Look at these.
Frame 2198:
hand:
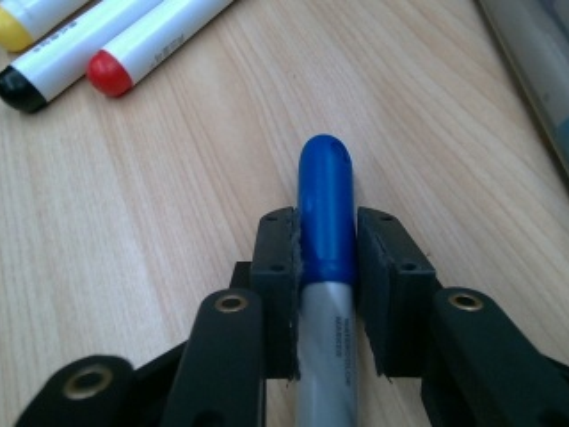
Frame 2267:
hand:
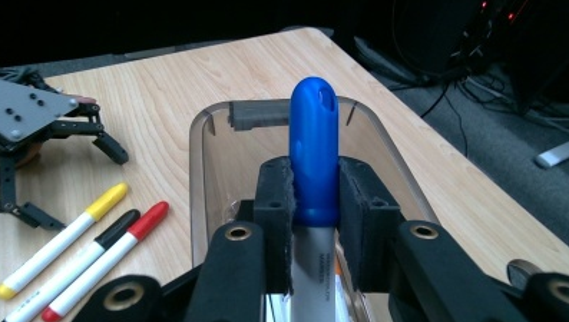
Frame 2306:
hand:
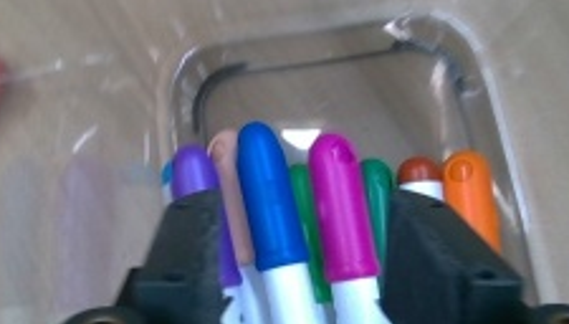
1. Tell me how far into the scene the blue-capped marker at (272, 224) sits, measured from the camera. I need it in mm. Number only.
170
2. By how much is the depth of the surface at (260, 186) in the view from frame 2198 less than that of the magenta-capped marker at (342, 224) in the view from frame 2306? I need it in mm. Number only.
47
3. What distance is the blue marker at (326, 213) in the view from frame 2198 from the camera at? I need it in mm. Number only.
94
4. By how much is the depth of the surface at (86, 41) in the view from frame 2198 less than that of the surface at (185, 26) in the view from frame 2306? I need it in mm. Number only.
82
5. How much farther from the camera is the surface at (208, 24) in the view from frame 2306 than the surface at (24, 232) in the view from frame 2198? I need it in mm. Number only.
100
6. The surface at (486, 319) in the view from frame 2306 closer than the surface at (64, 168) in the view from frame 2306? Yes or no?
Yes
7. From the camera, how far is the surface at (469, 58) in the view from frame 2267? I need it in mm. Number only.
1702
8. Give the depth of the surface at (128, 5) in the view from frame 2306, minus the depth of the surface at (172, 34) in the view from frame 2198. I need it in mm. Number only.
79
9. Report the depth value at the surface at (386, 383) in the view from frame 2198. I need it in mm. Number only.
91
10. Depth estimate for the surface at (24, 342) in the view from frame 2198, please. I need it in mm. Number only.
105
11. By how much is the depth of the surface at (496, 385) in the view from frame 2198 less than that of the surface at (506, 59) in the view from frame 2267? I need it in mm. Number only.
1725
